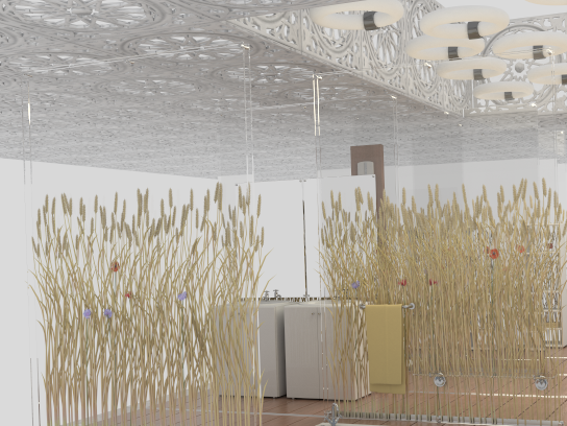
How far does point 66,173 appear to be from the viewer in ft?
21.4

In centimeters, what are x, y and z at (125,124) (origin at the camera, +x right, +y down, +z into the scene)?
(-105, -59, 631)

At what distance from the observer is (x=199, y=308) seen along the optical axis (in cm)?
602

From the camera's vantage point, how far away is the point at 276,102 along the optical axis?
379 inches

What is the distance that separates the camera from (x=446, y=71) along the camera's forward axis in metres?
6.58

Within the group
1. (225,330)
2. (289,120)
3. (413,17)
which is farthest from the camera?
(413,17)

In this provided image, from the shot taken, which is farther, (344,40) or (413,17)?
(413,17)

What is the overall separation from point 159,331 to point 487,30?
3641 mm

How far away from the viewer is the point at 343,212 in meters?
6.93

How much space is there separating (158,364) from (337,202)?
182 cm

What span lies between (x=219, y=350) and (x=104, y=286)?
98 cm

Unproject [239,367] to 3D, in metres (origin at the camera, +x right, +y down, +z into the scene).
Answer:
(-0.28, 0.98, 5.88)

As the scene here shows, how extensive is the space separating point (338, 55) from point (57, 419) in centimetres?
369

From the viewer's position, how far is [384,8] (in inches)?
266

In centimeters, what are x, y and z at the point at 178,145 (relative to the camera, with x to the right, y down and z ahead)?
(-68, -44, 611)

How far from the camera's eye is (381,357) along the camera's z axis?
668 centimetres

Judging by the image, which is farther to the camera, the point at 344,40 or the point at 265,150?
the point at 265,150

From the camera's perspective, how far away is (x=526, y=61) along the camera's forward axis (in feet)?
20.7

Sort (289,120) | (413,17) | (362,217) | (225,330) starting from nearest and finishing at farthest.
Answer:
(225,330) < (362,217) < (289,120) < (413,17)

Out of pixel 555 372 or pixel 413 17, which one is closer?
pixel 555 372

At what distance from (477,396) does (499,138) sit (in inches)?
71.8

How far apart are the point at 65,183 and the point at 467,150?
2.82 metres

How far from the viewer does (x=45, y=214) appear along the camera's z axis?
6.61 meters
